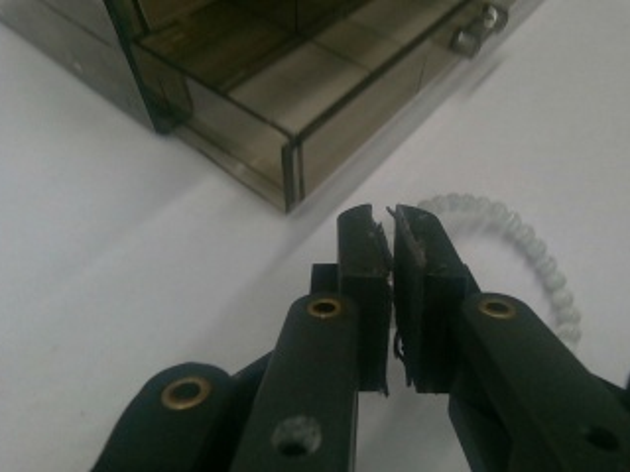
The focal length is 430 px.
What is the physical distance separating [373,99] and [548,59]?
4.27 inches

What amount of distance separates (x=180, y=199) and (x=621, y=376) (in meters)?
0.143

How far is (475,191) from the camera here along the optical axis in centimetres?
14.7

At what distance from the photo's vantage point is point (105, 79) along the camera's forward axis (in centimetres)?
16.1

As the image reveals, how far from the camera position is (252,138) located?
0.131 meters

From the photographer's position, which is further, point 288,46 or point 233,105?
point 288,46

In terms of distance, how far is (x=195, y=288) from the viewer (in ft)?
0.422

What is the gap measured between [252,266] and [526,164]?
0.348ft

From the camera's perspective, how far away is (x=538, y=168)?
0.500 ft

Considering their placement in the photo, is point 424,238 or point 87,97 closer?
point 424,238

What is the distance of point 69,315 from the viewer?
0.409 ft

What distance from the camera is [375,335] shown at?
7.9 cm

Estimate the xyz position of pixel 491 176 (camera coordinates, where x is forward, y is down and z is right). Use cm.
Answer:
(15.1, -2.2, 6.4)

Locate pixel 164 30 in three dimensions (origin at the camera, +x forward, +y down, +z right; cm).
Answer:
(13.9, -6.6, -4.8)

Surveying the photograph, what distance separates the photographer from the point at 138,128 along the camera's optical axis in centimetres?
16.8

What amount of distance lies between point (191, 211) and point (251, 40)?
3.14 inches

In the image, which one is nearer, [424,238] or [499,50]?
[424,238]

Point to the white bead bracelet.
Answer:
(524, 258)
